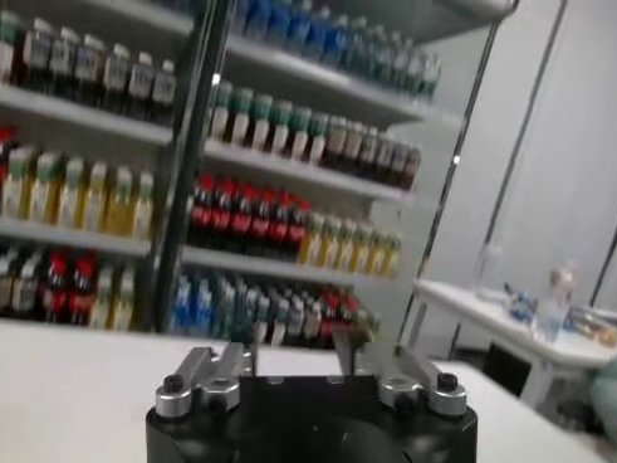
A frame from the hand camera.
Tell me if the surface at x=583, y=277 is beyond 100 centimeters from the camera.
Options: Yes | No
Yes
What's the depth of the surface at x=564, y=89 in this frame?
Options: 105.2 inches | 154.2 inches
105.2 inches
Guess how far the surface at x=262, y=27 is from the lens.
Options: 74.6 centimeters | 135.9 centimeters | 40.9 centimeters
135.9 centimeters
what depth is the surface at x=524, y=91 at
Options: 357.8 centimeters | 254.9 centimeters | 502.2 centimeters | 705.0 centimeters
254.9 centimeters
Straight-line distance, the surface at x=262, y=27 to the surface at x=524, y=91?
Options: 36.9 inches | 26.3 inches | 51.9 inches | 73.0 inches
73.0 inches
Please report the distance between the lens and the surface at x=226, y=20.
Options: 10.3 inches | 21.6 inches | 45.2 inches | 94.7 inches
45.2 inches
